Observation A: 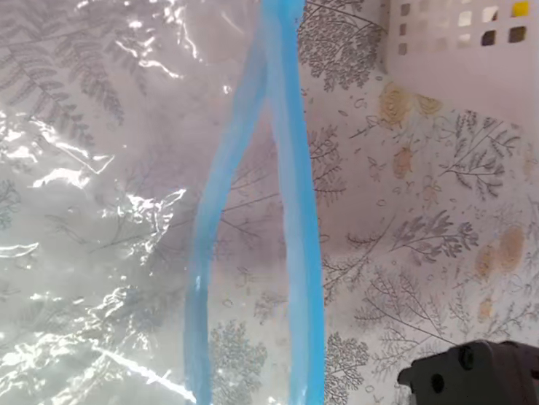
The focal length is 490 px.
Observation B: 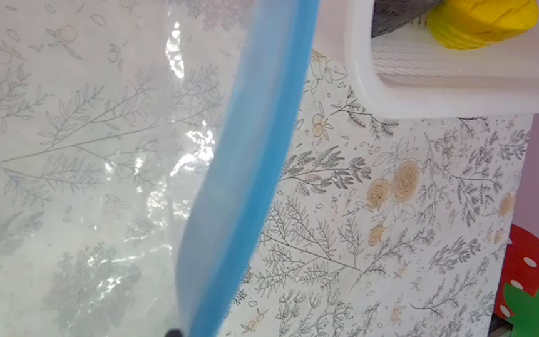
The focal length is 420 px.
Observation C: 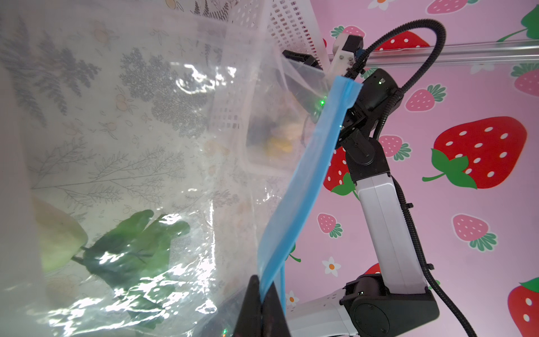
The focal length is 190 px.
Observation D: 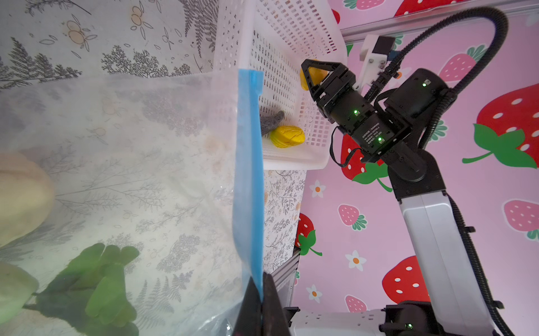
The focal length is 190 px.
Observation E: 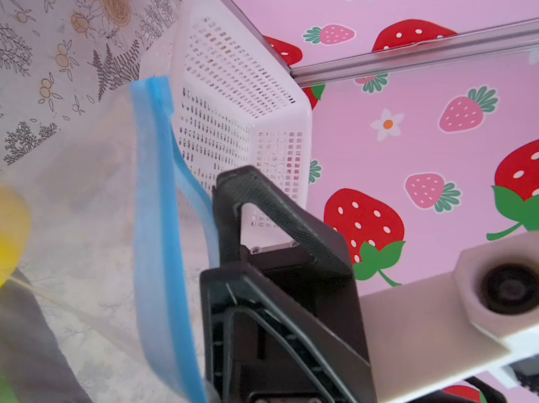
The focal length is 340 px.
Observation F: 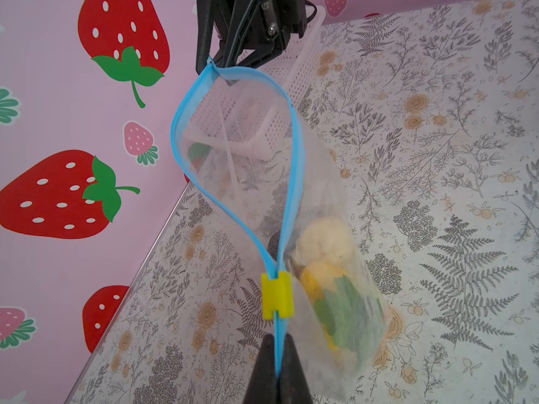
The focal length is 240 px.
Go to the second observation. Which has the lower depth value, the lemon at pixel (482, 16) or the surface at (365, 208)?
The lemon at pixel (482, 16).
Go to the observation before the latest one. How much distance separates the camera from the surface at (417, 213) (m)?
0.709 m.
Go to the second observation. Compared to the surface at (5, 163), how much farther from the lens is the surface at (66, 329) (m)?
0.050 m.
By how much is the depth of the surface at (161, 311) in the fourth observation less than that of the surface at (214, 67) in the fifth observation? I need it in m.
0.162 m.
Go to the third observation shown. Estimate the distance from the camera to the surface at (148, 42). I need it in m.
0.221 m.
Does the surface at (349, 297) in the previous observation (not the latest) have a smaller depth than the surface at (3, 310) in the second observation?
Yes.
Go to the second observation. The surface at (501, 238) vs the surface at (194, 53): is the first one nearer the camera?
No.
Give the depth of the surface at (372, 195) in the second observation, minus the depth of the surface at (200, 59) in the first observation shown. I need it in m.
0.169 m.
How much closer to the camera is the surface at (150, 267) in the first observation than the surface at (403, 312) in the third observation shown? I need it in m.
0.047 m.
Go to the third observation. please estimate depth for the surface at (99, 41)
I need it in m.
0.186 m.
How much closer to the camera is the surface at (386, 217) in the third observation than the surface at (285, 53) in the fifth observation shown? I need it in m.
0.466 m.
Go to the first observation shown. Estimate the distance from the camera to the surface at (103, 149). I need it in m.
0.212 m.
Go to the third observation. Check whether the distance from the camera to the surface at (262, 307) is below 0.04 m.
No.
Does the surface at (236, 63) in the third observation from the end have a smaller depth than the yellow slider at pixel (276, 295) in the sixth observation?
No.
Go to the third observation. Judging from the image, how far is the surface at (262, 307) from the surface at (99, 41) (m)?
0.262 m.
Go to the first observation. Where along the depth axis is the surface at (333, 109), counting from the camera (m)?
0.307 m.
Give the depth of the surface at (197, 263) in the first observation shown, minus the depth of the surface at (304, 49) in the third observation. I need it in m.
-0.139 m.
